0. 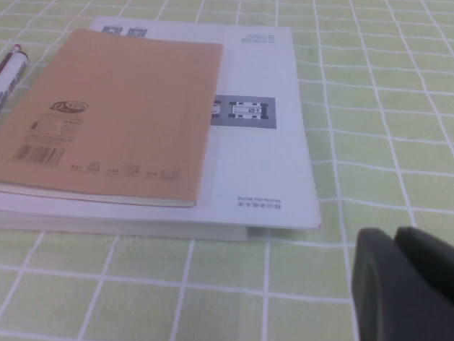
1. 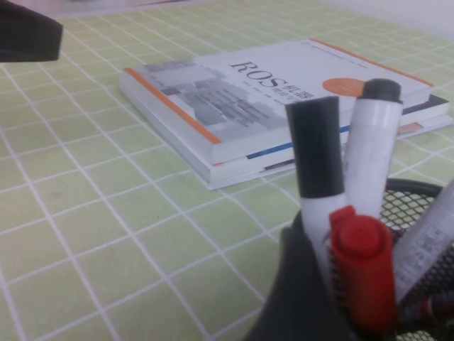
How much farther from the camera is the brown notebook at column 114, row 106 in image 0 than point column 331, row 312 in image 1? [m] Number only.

0.269

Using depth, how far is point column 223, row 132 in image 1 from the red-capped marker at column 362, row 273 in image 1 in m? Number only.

0.261

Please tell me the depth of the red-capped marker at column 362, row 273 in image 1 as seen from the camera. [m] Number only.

0.087

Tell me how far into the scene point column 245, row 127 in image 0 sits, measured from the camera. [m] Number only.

0.333

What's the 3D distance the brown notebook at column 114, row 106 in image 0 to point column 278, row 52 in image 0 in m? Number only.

0.179

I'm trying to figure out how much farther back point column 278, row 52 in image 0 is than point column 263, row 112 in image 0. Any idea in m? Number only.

0.079

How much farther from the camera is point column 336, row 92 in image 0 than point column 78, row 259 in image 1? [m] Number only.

0.141

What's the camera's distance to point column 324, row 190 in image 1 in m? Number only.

0.135

